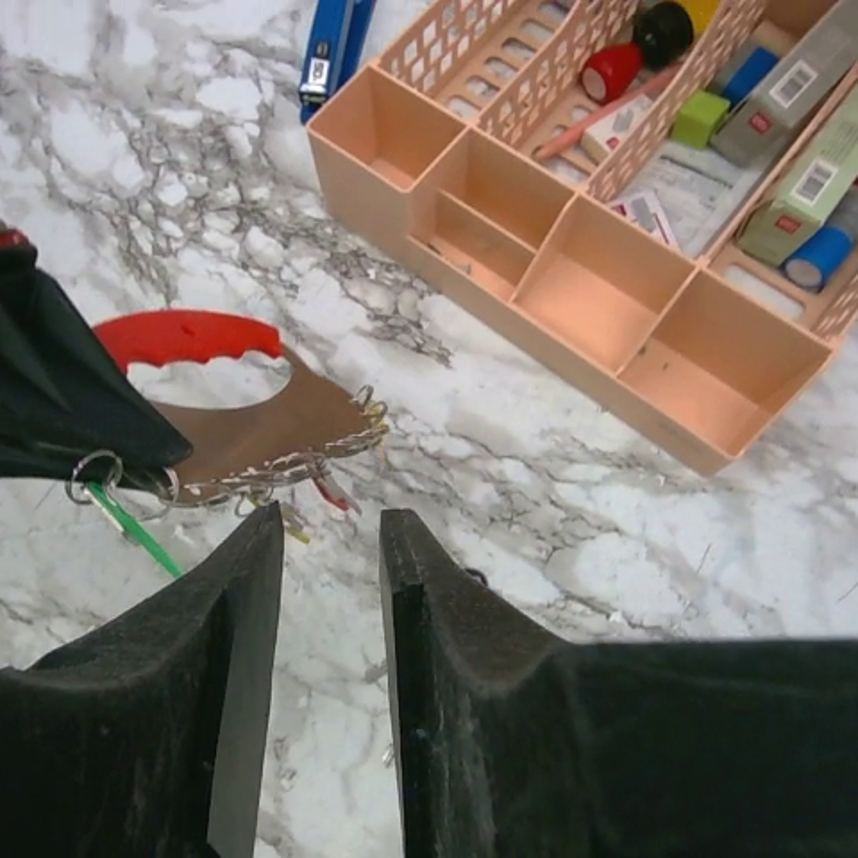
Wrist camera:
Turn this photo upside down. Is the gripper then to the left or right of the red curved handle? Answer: left
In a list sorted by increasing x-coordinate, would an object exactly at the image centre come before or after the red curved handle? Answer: after
